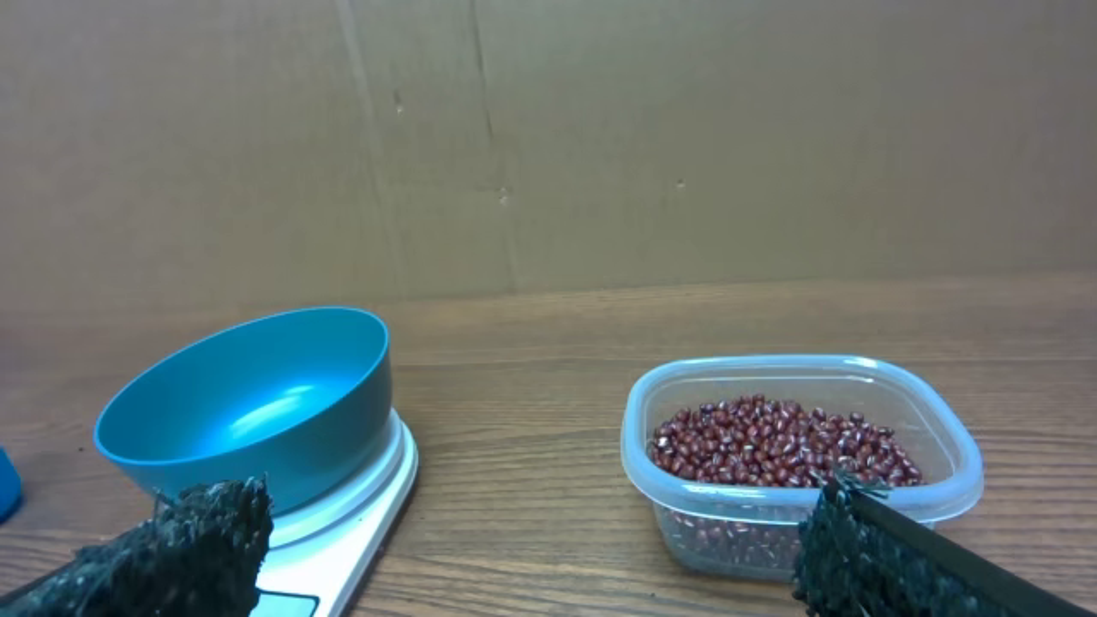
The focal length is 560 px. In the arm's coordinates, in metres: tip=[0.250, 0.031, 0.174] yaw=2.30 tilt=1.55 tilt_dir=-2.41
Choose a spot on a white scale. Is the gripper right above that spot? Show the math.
White scale: at (329, 533)
Spot straight below the gripper: below the picture
Gap right in the picture ≈ -0.145 m
Gap up in the picture ≈ 0.158 m
Picture right, in the arm's axes = (cos(yaw), sin(yaw)) = (cos(2.30), sin(2.30)) = (-0.666, 0.746)
Picture up, in the arm's axes = (-sin(yaw), cos(yaw)) = (-0.746, -0.666)
Move = gap right · picture right + gap up · picture up = -0.145 · (-0.666, 0.746) + 0.158 · (-0.746, -0.666) = (-0.021, -0.213) m
Goal = tip + move = (0.250, 0.031) + (-0.021, -0.213) = (0.229, -0.182) m
Distance to move = √((-0.021)² + (-0.213)²) = 0.214 m
Lined up (within 0.02 m)? 0.214 ≥ 0.02, so no
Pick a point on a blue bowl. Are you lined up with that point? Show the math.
Blue bowl: at (264, 401)
Spot straight below the gripper: below the picture
Gap right in the picture ≈ -0.226 m
Gap up in the picture ≈ 0.266 m
Picture right, in the arm's axes = (cos(yaw), sin(yaw)) = (cos(2.30), sin(2.30)) = (-0.666, 0.746)
Picture up, in the arm's axes = (-sin(yaw), cos(yaw)) = (-0.746, -0.666)
Move = gap right · picture right + gap up · picture up = -0.226 · (-0.666, 0.746) + 0.266 · (-0.746, -0.666) = (-0.048, -0.346) m
Goal = tip + move = (0.250, 0.031) + (-0.048, -0.346) = (0.202, -0.315) m
Distance to move = √((-0.048)² + (-0.346)²) = 0.349 m
Lined up (within 0.02 m)? 0.349 ≥ 0.02, so no
